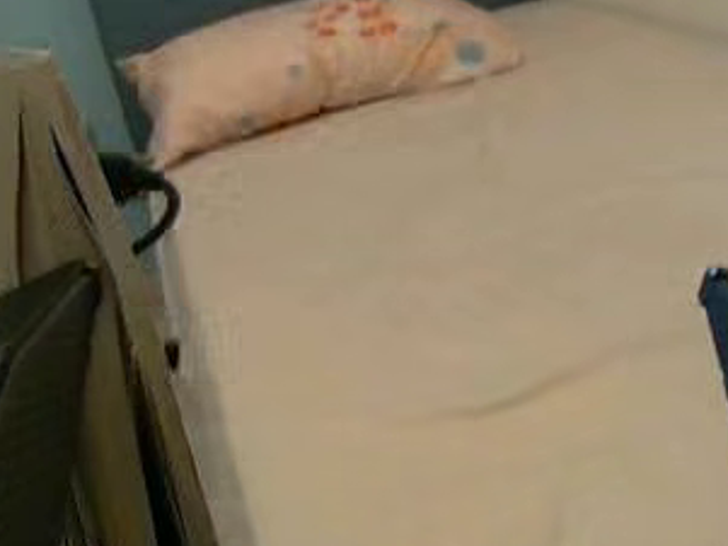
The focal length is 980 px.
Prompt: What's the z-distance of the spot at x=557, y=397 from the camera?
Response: 80.7 centimetres

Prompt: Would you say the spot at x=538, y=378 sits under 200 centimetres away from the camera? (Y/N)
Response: Y

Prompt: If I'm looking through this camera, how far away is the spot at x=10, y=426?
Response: 8.3 centimetres

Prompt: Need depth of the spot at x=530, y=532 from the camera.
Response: 68.6 centimetres

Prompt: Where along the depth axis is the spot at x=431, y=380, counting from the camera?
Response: 85.3 centimetres

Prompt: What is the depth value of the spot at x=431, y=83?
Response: 148.3 centimetres

